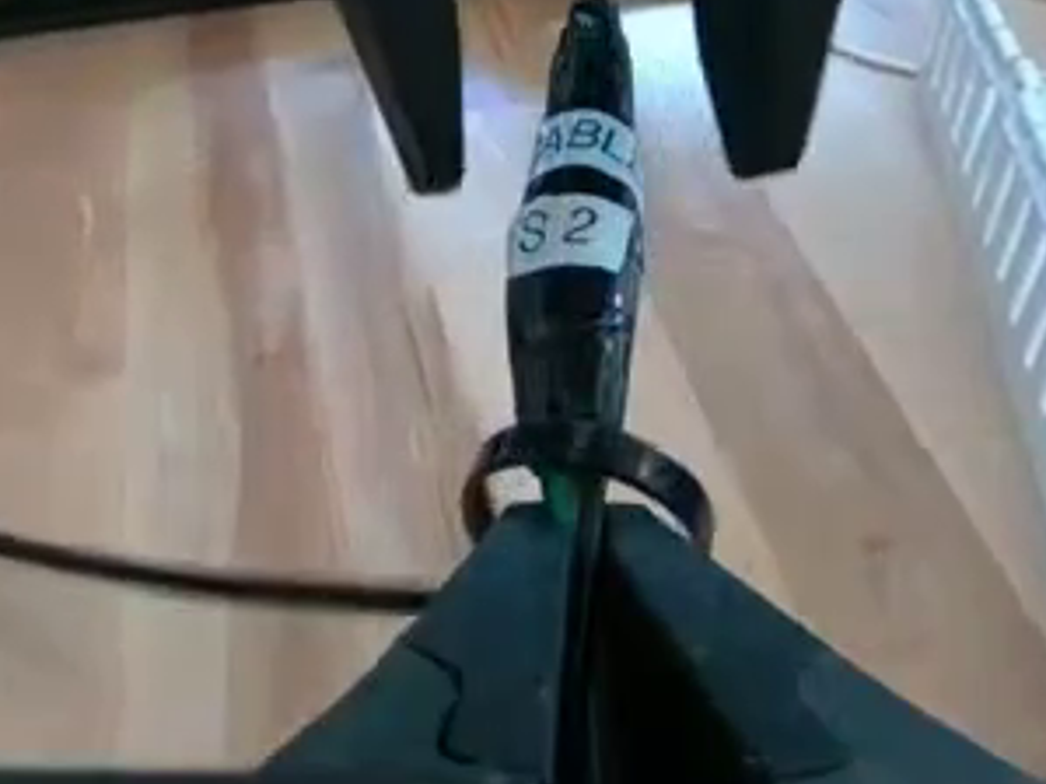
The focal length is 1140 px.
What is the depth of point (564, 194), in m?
0.12
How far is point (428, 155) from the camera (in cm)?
10.9
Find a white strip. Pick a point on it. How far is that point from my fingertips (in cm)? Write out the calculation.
Where the fingertips would meet: pixel (576, 557), depth ≈ 11.0 cm
White strip: pixel (575, 225), depth ≈ 12.0 cm
Forward = object depth - fingertip depth = 12.0 - 11.0 = 1.0 cm
Right of the fingertips ≈ 0.1 cm
Down from the fingertips ≈ -3.3 cm
Total distance = √(forward² + right² + down²) = √(1.0² + 0.1² + (-3.3)²) = 3.4 cm
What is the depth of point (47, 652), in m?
0.22
